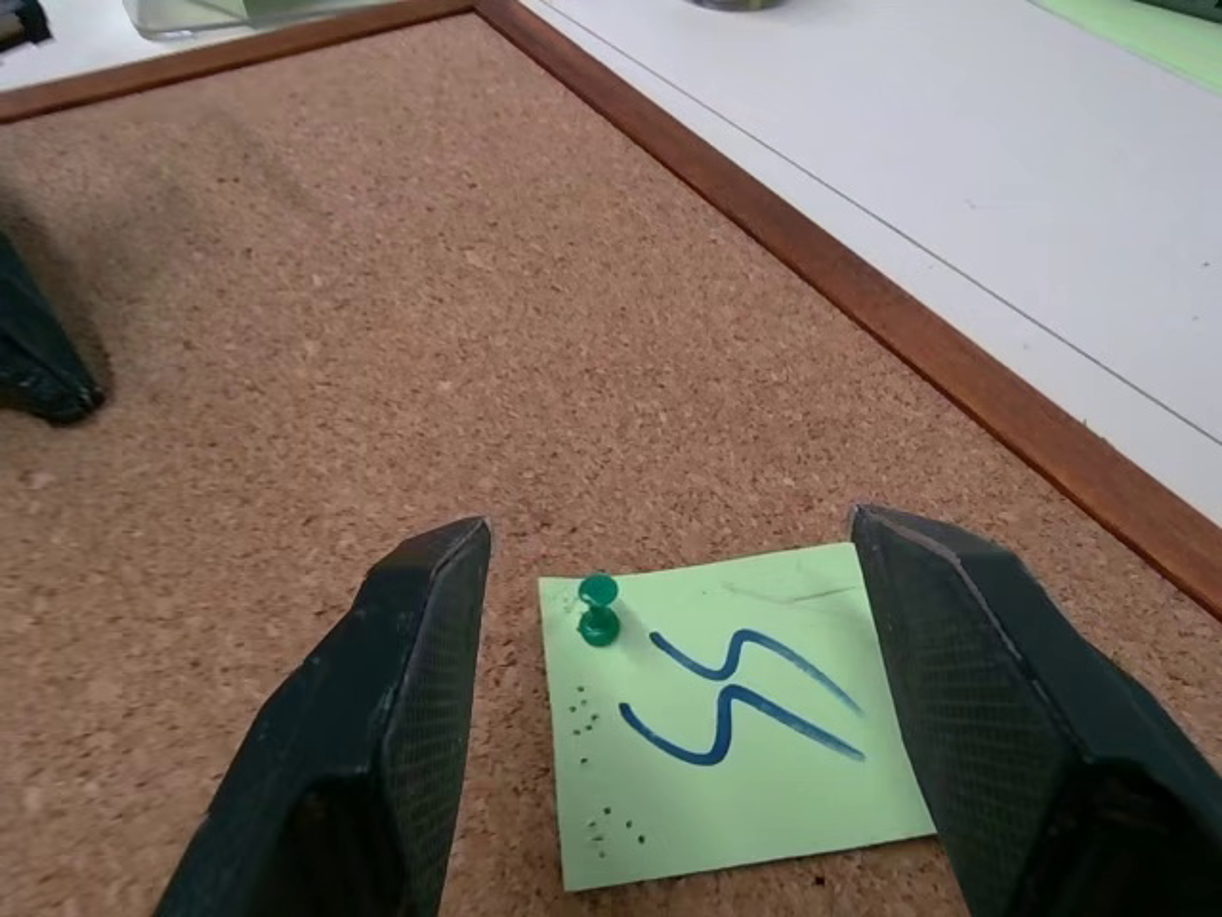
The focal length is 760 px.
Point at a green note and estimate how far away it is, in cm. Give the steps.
Pixel: (747, 726)
Edge pixels: (714, 563), (750, 863)
Apparent span = sqrt((750 - 714)^2 + (863 - 563)^2) = 302 px
Physical span ≈ 5.1 cm
Distance from the camera = focal length * physical span / apparent span = 760 * 5.1 / 302 = 12.8 cm
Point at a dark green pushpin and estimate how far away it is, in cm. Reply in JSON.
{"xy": [598, 610], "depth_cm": 13.5}
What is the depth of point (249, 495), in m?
0.151
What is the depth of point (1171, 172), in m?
0.256
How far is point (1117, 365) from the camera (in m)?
0.198
